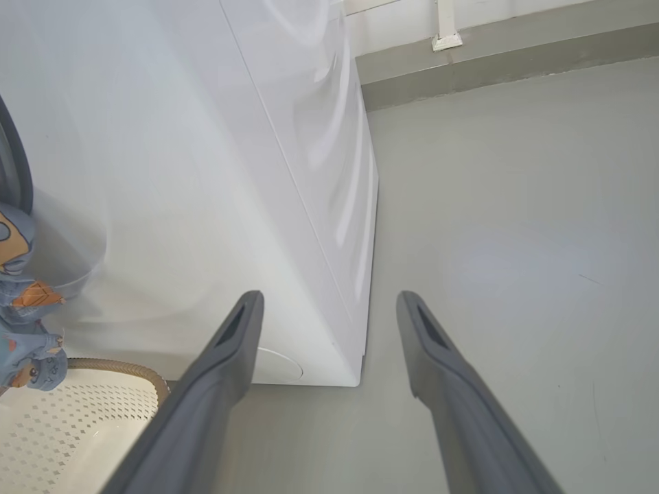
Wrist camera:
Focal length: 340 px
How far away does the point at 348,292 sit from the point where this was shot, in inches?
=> 14.0 inches.
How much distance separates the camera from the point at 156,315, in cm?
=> 30.3 centimetres.
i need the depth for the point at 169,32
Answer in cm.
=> 12.9 centimetres.
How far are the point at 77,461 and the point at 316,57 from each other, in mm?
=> 585 millimetres.
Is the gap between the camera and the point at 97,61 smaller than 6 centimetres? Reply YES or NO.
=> NO.
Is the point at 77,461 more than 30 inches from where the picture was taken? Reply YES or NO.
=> NO.
